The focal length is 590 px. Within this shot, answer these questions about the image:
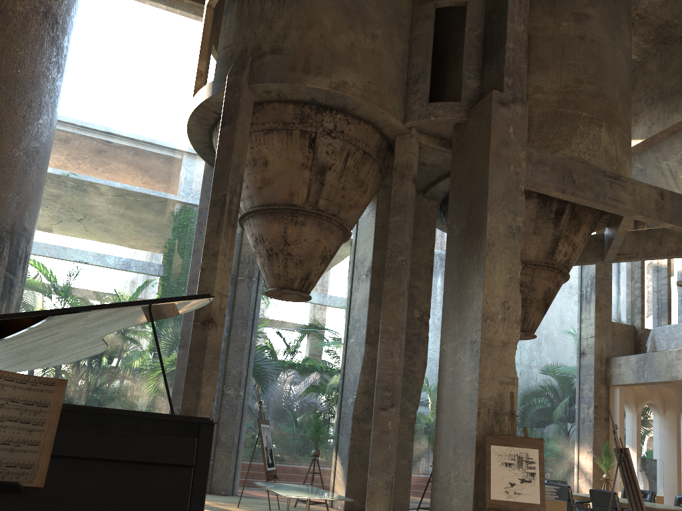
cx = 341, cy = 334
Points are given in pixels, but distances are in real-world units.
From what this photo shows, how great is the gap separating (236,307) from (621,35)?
9.25 metres

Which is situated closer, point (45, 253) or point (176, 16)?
point (176, 16)

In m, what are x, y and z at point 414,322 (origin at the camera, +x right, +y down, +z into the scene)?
(1.45, -0.24, 11.50)

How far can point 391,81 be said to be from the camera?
9.20 m

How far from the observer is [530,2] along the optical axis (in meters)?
10.8

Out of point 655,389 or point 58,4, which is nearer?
point 58,4

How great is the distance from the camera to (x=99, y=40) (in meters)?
25.0

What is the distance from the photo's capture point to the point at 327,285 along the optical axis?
55.6m

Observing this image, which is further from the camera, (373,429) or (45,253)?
(45,253)

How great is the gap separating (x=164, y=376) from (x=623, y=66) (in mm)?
12334

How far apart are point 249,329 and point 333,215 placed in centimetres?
376

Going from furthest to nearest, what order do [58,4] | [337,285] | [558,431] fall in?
[558,431]
[337,285]
[58,4]

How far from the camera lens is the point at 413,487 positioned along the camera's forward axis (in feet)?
136

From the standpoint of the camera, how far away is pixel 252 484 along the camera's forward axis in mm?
39898

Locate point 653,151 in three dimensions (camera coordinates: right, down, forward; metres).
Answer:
(7.96, -4.67, 14.89)

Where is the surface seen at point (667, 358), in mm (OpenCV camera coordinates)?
(7542, 548, 13512)

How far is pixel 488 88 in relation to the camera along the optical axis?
898 cm

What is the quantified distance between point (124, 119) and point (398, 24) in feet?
63.3

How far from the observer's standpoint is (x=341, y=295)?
26.7m

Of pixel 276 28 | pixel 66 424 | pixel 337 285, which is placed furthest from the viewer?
pixel 337 285

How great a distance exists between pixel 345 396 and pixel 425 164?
469cm

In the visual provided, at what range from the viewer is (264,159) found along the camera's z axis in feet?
30.6

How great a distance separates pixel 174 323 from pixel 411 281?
120 ft
